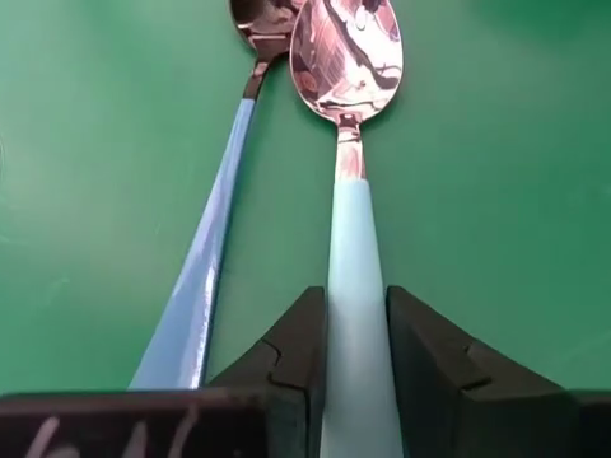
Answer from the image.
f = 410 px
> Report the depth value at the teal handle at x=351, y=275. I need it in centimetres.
9.3 cm
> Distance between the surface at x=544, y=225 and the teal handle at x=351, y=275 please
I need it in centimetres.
5.5 cm
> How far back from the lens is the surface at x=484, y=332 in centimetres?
9.6 cm
